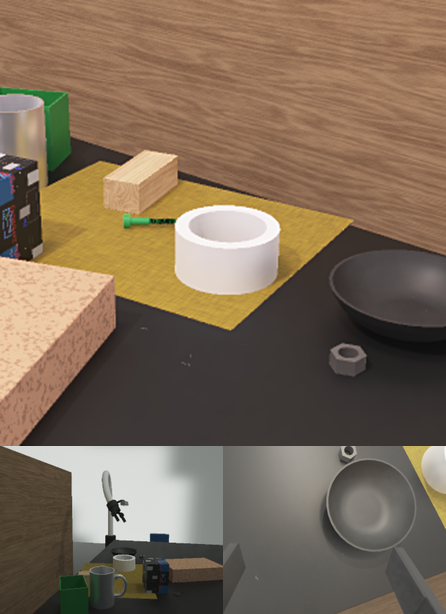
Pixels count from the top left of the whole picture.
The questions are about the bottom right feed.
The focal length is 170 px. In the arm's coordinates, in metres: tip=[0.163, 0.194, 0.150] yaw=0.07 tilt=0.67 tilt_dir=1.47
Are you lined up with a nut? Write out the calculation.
Nut: pixel (350, 449)
Where the gripper would land if it went straight down: (300, 547)
Offset right in the image ~ 0.081 m
Offset up in the image ~ 0.172 m
Image right, in the arm's axes = (cos(yaw), sin(yaw)) = (cos(0.07), sin(0.07)) = (0.998, 0.070)
Image up, in the arm's axes = (-sin(yaw), cos(yaw)) = (-0.070, 0.998)
Move = offset right * image right + offset up * image up = 0.081 * (0.998, 0.070) + 0.172 * (-0.070, 0.998) = (0.069, 0.177) m
New position = tip + move = (0.163, 0.194) + (0.069, 0.177) = (0.232, 0.371) m
Length of the move = sqrt(0.069**2 + 0.177**2) = 0.190 m
Lined up (within 0.02 m)? 0.190 >= 0.02, so no
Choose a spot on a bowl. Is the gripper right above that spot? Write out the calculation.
Bowl: pixel (371, 505)
Where the gripper would land if it went straight down: (300, 547)
Offset right in the image ~ 0.121 m
Offset up in the image ~ 0.076 m
Image right, in the arm's axes = (cos(yaw), sin(yaw)) = (cos(0.07), sin(0.07)) = (0.998, 0.070)
Image up, in the arm's axes = (-sin(yaw), cos(yaw)) = (-0.070, 0.998)
Move = offset right * image right + offset up * image up = 0.121 * (0.998, 0.070) + 0.076 * (-0.070, 0.998) = (0.115, 0.084) m
New position = tip + move = (0.163, 0.194) + (0.115, 0.084) = (0.278, 0.278) m
Length of the move = sqrt(0.115**2 + 0.084**2) = 0.142 m
Lined up (within 0.02 m)? 0.142 >= 0.02, so no
